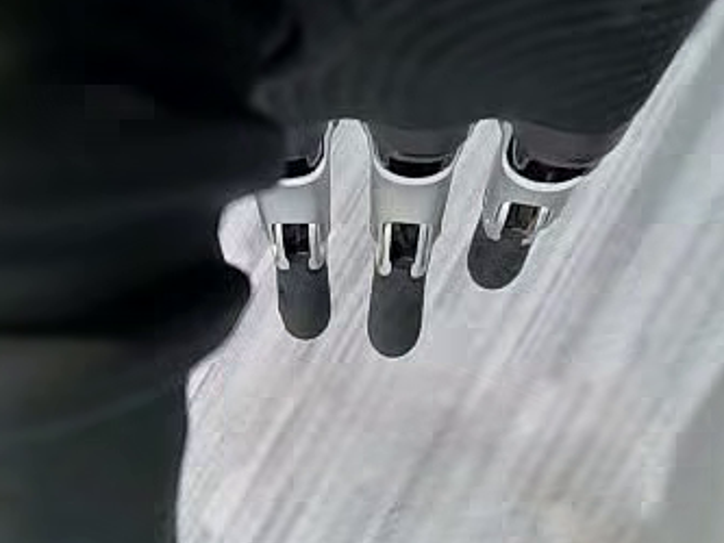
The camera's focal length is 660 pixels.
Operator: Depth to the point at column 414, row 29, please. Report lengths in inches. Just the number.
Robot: 2.8
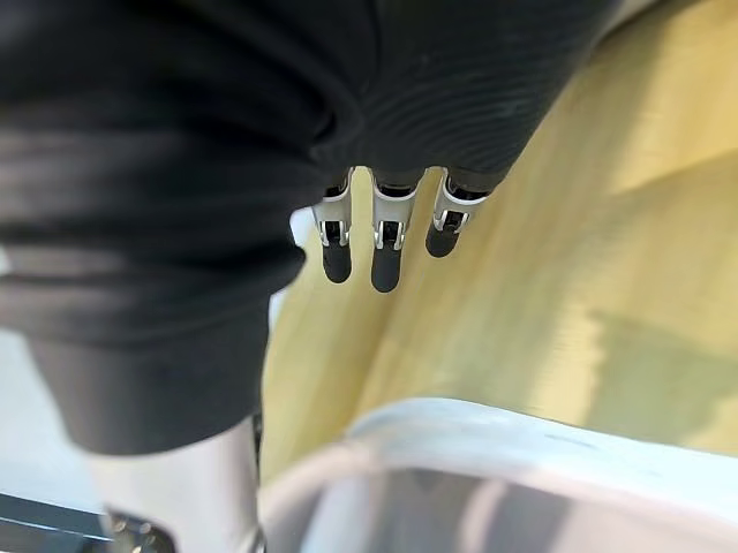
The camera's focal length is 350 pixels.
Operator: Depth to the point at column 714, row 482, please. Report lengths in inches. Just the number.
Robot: 3.3
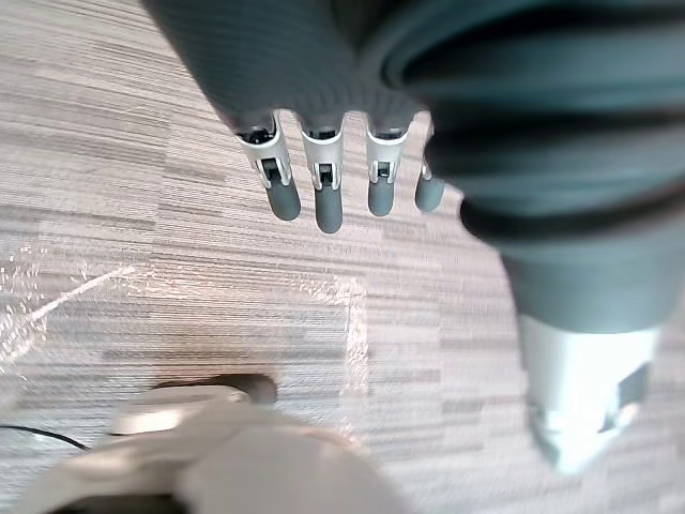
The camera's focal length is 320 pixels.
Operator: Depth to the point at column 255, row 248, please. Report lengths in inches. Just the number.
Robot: 21.9
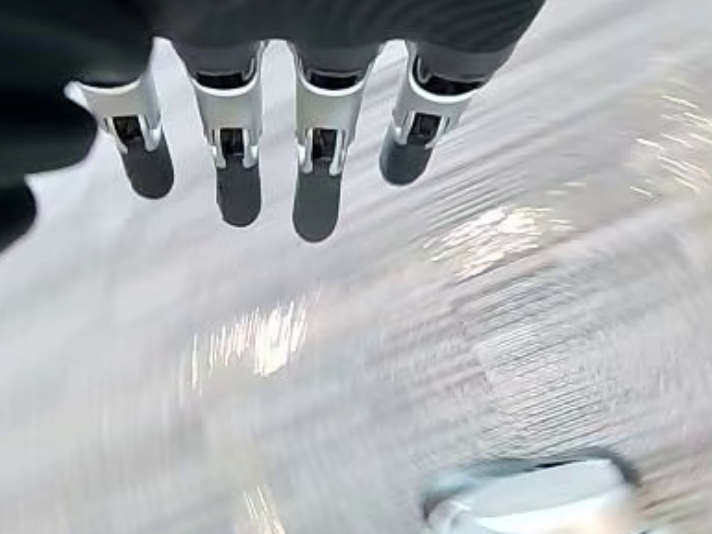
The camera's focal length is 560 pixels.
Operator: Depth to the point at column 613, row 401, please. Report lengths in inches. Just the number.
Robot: 22.5
